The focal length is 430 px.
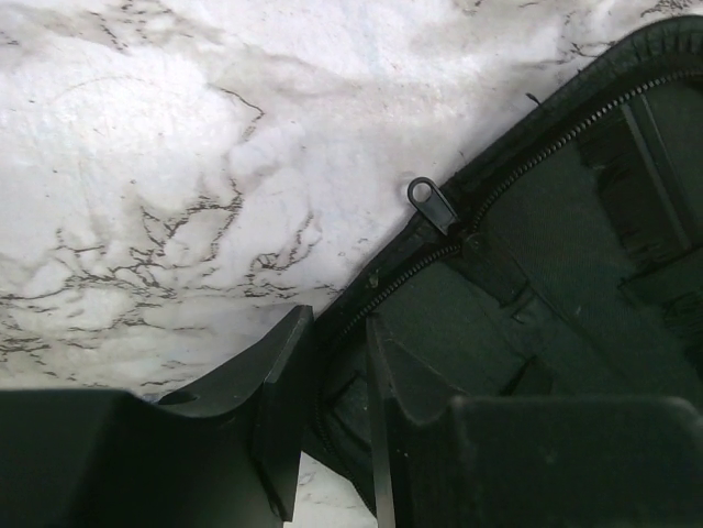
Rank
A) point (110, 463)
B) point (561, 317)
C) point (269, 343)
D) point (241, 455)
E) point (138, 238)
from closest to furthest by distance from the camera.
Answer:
1. point (110, 463)
2. point (241, 455)
3. point (269, 343)
4. point (138, 238)
5. point (561, 317)

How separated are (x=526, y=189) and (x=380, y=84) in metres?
0.063

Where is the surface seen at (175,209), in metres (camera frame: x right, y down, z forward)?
(-0.056, -0.019, 0.134)

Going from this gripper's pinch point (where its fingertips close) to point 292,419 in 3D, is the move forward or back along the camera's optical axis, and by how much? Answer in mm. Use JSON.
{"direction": "back", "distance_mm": 39}

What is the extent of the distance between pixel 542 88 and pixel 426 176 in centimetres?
5.4

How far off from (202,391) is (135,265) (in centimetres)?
7.3

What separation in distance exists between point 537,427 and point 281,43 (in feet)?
0.432

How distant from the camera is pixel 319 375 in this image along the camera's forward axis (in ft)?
0.515

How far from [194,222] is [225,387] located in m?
0.072

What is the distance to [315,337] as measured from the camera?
15.0cm

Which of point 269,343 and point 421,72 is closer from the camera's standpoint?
point 269,343

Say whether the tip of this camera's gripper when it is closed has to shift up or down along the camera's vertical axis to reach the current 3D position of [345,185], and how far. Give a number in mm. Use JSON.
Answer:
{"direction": "up", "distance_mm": 47}

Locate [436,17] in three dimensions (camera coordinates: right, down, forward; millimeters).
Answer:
(27, -82, 140)

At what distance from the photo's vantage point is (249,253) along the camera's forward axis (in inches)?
5.61

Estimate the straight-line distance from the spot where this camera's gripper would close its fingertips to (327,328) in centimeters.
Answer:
0.5

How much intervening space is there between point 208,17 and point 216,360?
0.107 meters

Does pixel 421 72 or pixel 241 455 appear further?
pixel 421 72

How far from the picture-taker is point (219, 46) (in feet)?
0.414

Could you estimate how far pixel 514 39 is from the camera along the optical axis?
0.485 ft

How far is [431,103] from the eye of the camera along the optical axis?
146 millimetres

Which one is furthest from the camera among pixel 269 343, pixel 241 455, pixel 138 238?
pixel 138 238

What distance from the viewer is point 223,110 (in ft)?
0.428

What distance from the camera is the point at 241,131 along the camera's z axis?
0.133 metres

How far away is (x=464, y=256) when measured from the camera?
15.7 centimetres

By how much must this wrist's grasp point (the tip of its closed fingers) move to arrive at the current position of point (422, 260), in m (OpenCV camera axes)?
(0.031, -0.022, 0.004)

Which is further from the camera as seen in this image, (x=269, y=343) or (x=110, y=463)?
(x=269, y=343)

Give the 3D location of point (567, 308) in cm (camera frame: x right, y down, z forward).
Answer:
(8.5, 1.6, 17.1)
